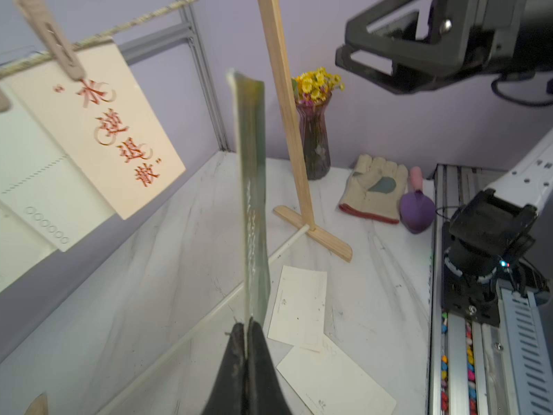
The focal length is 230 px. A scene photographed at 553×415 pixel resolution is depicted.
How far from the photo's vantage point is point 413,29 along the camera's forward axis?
0.769 ft

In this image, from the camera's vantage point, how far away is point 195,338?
0.42 metres

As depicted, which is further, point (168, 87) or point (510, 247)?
point (168, 87)

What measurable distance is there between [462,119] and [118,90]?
0.72 metres

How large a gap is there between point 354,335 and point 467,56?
37.5cm

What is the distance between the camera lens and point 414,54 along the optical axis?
0.574ft

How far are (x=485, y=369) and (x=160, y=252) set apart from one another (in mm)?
636

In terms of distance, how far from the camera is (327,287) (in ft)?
1.55

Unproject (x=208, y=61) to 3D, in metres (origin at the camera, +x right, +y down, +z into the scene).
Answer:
(-0.234, -0.465, 0.762)

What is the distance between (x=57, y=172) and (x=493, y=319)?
0.61m

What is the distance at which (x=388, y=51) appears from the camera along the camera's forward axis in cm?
18.0

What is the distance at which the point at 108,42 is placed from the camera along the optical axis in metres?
0.20

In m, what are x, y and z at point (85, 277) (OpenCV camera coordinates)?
(-0.506, 0.174, 0.562)

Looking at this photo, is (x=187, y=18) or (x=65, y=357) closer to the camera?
(x=65, y=357)

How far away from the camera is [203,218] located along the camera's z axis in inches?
25.44

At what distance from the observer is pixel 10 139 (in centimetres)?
16.2

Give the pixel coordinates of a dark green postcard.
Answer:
(252, 201)
